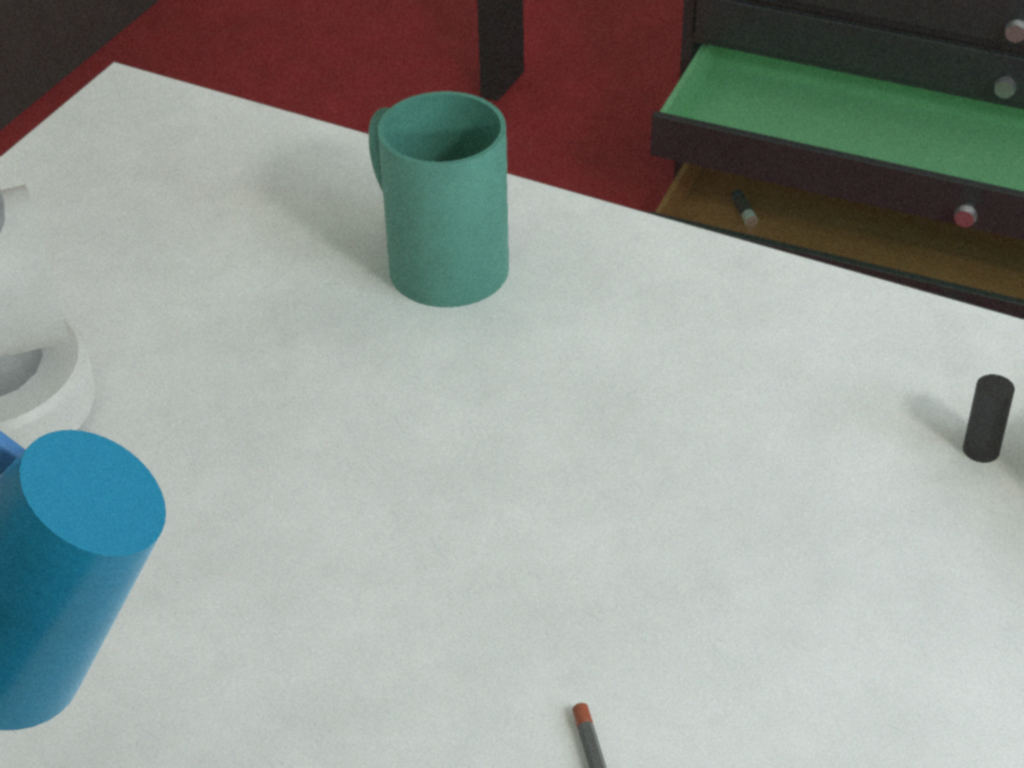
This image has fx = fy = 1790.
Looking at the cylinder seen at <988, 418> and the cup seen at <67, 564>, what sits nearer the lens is the cup.
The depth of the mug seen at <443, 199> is 104.2 centimeters.
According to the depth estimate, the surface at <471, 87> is 280.5 centimeters from the camera.
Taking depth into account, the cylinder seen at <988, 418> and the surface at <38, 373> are 52.7 centimeters apart.
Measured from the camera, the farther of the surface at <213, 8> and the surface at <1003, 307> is the surface at <213, 8>.
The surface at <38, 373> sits 100.8 centimeters from the camera.
